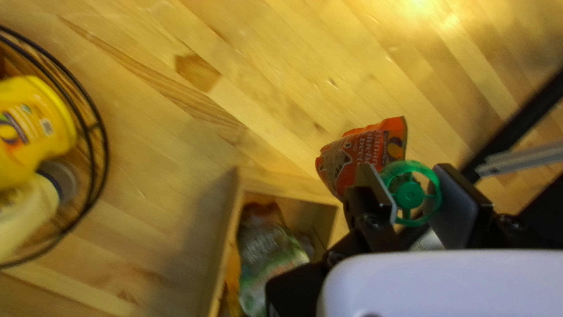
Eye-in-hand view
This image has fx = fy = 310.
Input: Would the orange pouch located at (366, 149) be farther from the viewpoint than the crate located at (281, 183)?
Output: No
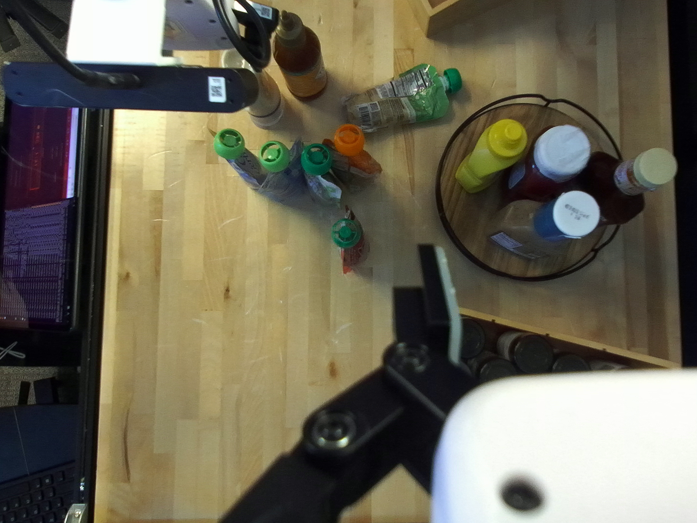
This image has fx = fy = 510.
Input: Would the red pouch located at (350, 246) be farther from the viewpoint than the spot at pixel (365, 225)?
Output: No
